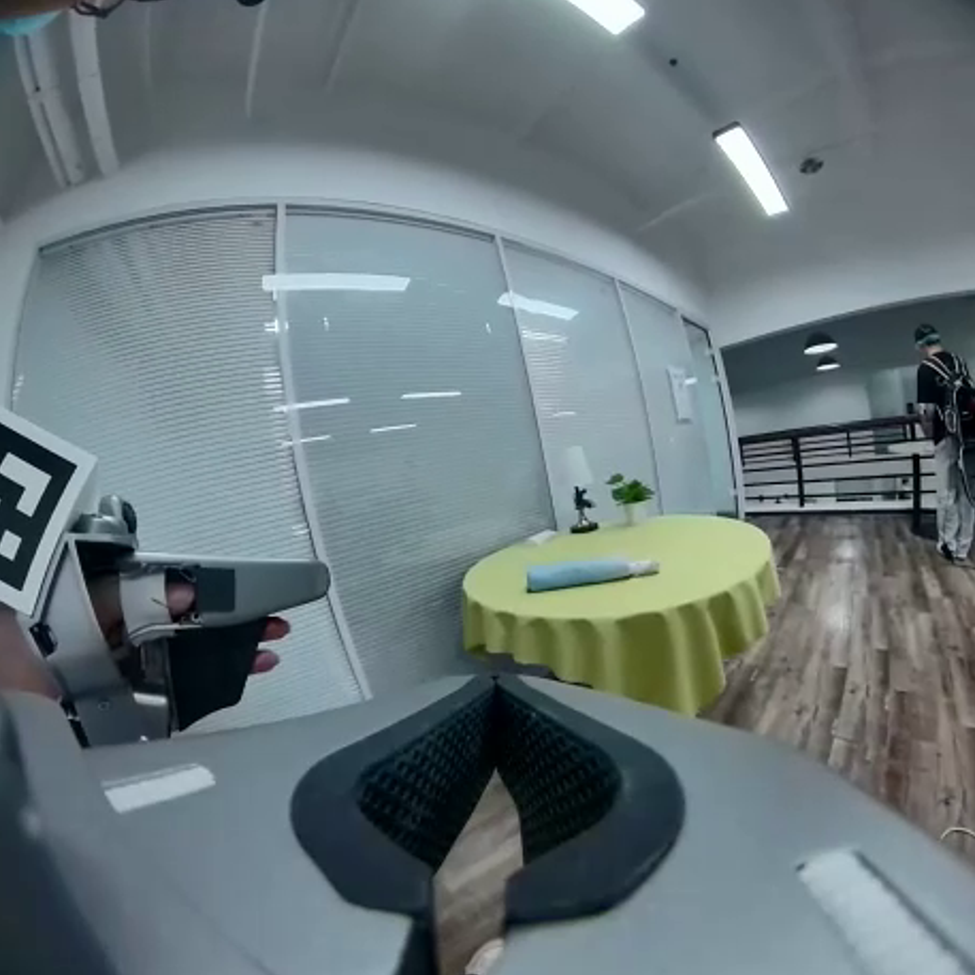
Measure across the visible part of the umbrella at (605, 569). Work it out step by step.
True span ~ 33.4 cm
Edge pixels: (528, 580), (657, 563)
Span in the image = sqrt((657 - 528)**2 + (580 - 563)**2) = 130 px
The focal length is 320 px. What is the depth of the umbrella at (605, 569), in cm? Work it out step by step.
Distance from the camera = focal length * true span / span in the image = 320 * 33.4 / 130 = 82.2 cm
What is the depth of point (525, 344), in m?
1.59
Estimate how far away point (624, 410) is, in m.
2.06
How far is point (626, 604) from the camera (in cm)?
64.0
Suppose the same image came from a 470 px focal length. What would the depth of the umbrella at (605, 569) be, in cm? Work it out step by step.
Distance from the camera = focal length * true span / span in the image = 470 * 33.4 / 130 = 120.8 cm
